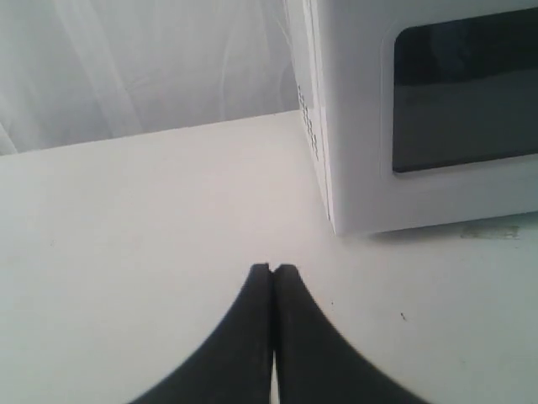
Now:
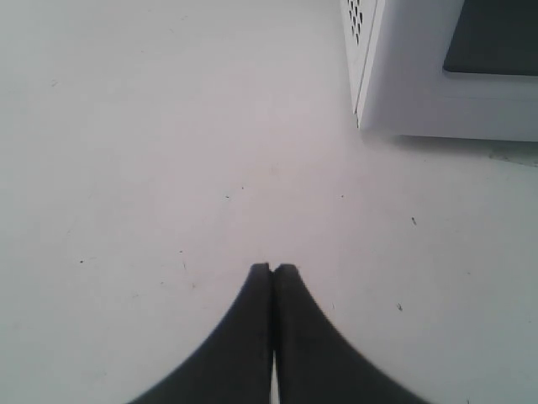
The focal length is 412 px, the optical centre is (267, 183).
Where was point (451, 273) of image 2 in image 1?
[447, 367]
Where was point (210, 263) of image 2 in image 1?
hidden
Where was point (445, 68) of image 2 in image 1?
[394, 170]
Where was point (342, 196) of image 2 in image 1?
[330, 304]
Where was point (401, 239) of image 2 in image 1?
[393, 339]
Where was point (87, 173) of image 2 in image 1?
[86, 328]
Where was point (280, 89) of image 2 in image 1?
[258, 206]
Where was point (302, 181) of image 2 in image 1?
hidden
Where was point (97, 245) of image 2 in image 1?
out of view
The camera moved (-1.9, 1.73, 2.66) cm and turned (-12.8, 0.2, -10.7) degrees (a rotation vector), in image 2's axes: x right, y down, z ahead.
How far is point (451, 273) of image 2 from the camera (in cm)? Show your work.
Same point in image 1: (447, 367)
Lens distortion: small
With the camera's turn undone = (447, 367) rotated by (12.8, -0.2, 10.7) degrees = (405, 292)
Disparity in x = 405 − 451 = -46 px
Pixels from centre = 405 − 267 = 138 px
Depth = (focal length × move right − pixels from centre × move ahead) / disparity = (412 × (-1.9) − 138 × 2.66) / (-46) = (-782.8 − 367.08) / (-46) = -1149.88 / (-46) = 25.0 cm
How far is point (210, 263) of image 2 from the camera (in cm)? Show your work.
Same point in image 1: hidden, so can't triangulate
Depth by eye ≈ 25.0 cm
